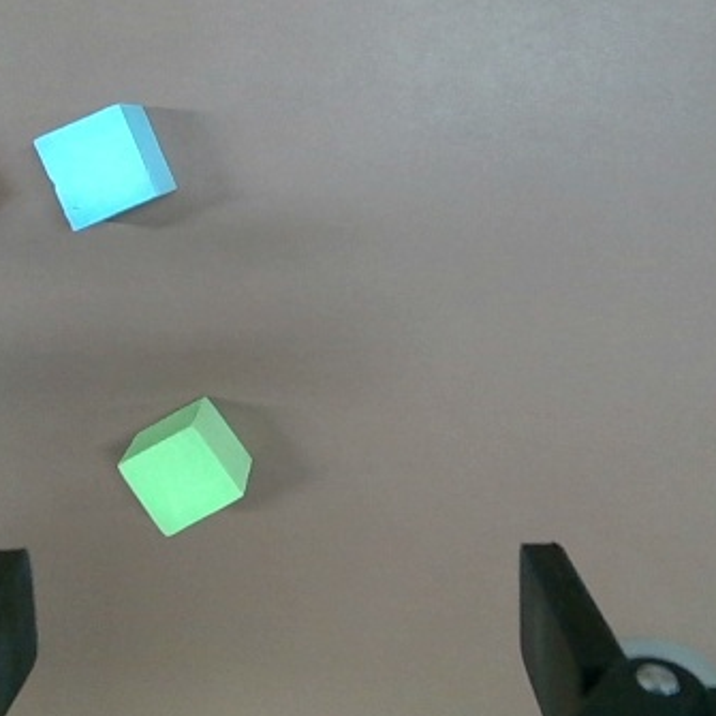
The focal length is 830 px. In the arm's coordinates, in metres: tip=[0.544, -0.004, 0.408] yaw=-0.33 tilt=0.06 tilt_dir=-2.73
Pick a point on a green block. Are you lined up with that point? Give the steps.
Green block: at (184, 467)
Where the gripper would land: (337, 251)
Error right in the image ≈ -0.098 m
Error up in the image ≈ -0.131 m
Image right, in the arm's axes = (cos(yaw), sin(yaw)) = (cos(-0.33), sin(-0.33)) = (0.946, -0.324)
Image up, in the arm's axes = (-sin(yaw), cos(yaw)) = (0.324, 0.946)
Move = error right × image right + error up × image up = -0.098 × (0.946, -0.324) + (-0.131) × (0.324, 0.946) = (-0.135, -0.092) m
New position = tip + move = (0.544, -0.004) + (-0.135, -0.092) = (0.409, -0.096) m
Distance to move = √((-0.135)² + (-0.092)²) = 0.163 m
Lined up (within 0.02 m)? 0.163 ≥ 0.02, so no
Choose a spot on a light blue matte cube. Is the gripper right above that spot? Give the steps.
Light blue matte cube: at (103, 161)
Where the gripper would land: (337, 251)
Error right in the image ≈ -0.140 m
Error up in the image ≈ 0.065 m
Image right, in the arm's axes = (cos(yaw), sin(yaw)) = (cos(-0.33), sin(-0.33)) = (0.946, -0.324)
Image up, in the arm's axes = (-sin(yaw), cos(yaw)) = (0.324, 0.946)
Move = error right × image right + error up × image up = -0.140 × (0.946, -0.324) + 0.065 × (0.324, 0.946) = (-0.111, 0.107) m
New position = tip + move = (0.544, -0.004) + (-0.111, 0.107) = (0.433, 0.103) m
Distance to move = √((-0.111)² + 0.107²) = 0.154 m
Lined up (within 0.02 m)? 0.154 ≥ 0.02, so no
